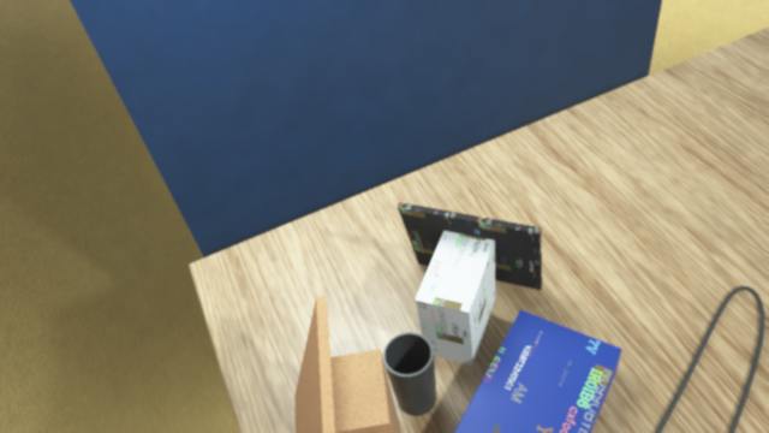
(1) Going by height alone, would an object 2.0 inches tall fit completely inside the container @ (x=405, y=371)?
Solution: yes
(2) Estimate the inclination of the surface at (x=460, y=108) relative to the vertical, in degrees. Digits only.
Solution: 0
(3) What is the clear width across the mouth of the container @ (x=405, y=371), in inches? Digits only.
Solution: 1.7
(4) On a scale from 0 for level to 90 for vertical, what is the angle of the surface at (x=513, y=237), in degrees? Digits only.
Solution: 77
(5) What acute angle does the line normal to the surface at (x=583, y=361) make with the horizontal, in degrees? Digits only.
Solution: 90
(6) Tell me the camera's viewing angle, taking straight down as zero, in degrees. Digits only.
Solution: 44
